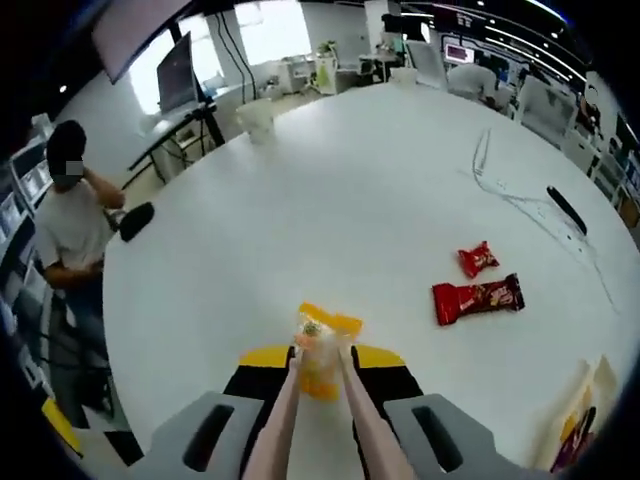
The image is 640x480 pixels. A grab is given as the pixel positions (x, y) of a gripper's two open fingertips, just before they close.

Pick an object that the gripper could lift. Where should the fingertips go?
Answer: [[449, 264], [501, 257]]

